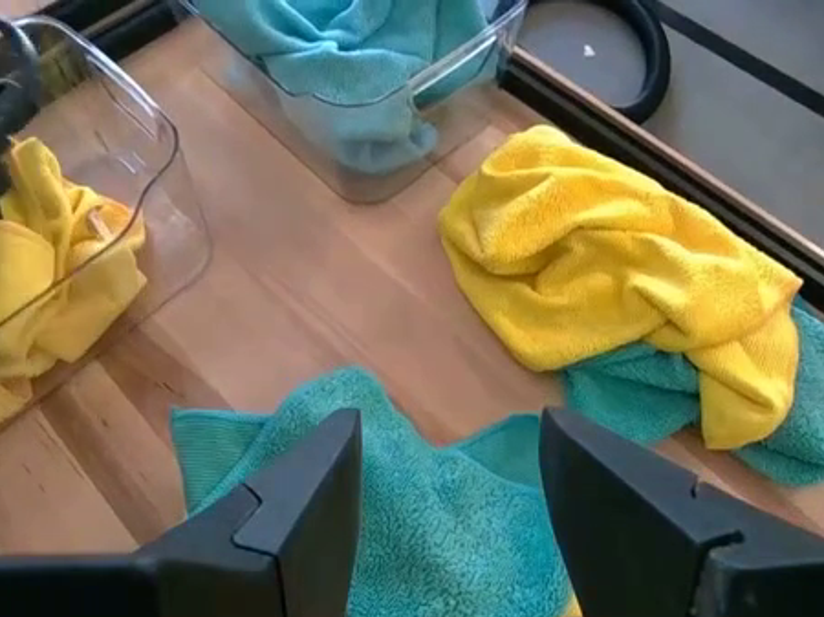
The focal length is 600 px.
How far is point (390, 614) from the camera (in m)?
0.27
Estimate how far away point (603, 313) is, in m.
0.35
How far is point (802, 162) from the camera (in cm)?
151.8
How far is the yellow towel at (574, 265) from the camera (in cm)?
36.2
